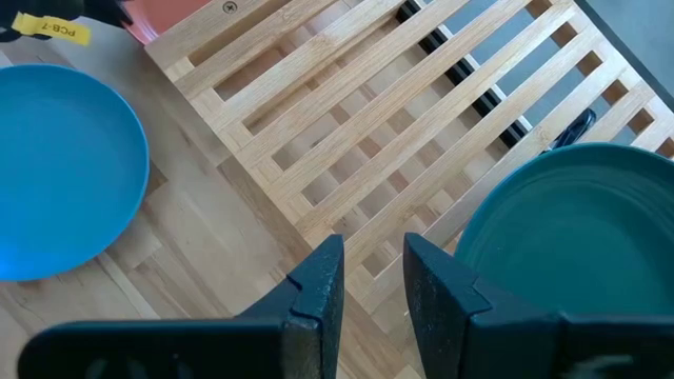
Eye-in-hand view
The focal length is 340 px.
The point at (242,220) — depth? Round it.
36 cm
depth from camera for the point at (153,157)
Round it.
35 cm
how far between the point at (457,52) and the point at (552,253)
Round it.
14 cm
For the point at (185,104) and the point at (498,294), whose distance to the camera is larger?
the point at (185,104)
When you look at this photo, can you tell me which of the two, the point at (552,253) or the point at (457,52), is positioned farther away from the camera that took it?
the point at (457,52)
